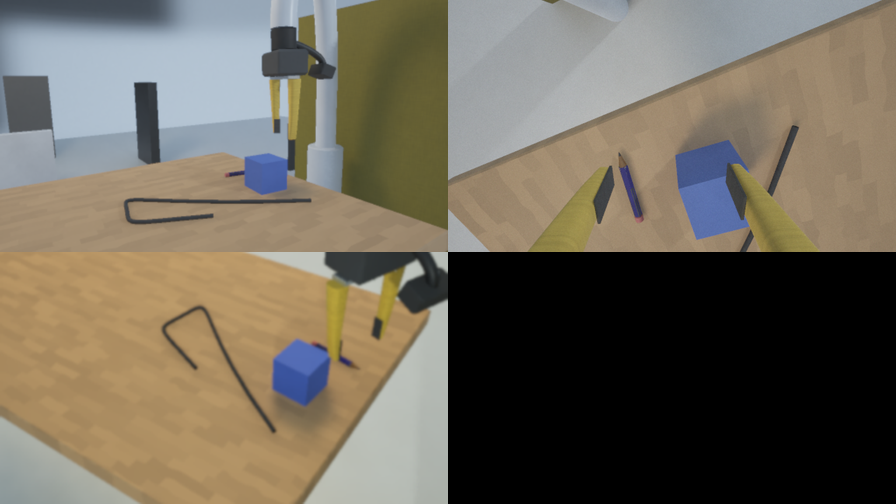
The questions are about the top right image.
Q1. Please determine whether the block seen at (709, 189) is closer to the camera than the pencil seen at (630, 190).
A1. Yes

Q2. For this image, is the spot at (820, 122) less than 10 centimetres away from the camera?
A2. No

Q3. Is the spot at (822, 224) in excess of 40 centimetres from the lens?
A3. No

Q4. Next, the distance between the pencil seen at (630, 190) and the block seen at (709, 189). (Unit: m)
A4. 0.092 metres

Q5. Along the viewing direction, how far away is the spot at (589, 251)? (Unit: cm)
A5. 26.7 centimetres

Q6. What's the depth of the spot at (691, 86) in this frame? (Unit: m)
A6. 0.200 metres

